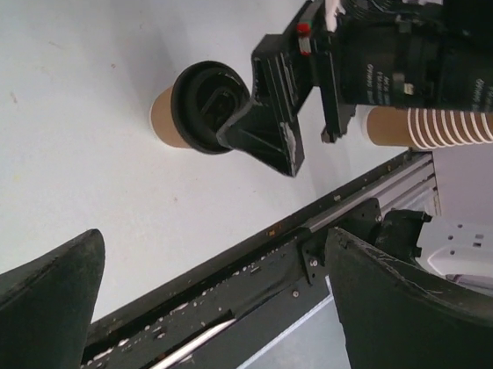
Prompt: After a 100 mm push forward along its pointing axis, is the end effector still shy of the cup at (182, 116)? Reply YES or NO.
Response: YES

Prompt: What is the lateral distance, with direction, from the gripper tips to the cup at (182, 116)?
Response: 3.0 cm left

